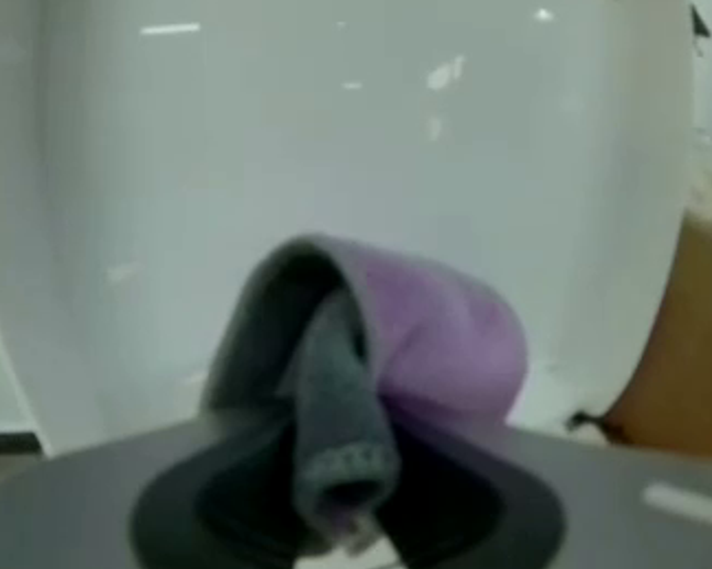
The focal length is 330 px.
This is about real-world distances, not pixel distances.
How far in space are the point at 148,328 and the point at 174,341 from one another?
0.017 meters

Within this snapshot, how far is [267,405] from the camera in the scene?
0.316 feet

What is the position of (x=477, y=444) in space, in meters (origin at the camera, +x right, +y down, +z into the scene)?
(0.029, 0.039, 0.075)

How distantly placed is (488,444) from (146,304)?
172 mm

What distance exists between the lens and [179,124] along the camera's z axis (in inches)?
5.19

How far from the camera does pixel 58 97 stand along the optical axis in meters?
0.105

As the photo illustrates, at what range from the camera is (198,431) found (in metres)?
0.076

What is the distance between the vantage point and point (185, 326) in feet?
0.575

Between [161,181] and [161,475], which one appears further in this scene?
[161,181]

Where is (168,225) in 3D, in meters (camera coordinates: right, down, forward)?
(-0.095, -0.028, 0.150)

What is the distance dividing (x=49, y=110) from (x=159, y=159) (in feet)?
0.203

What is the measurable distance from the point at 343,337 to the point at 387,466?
38 mm

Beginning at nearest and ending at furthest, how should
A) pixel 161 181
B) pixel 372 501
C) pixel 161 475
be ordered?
pixel 161 475 → pixel 372 501 → pixel 161 181

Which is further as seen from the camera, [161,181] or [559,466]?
[161,181]

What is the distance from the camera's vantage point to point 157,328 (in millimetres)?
170

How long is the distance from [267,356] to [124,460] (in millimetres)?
62

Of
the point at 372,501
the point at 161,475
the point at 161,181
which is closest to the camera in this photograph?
the point at 161,475

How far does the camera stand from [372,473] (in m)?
0.080

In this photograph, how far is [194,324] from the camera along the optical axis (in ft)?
0.579

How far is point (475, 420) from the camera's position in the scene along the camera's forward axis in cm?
9.1

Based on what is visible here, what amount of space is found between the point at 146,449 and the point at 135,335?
13.0 cm

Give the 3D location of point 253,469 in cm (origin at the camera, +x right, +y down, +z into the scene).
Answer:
(-2.3, 4.4, 7.3)
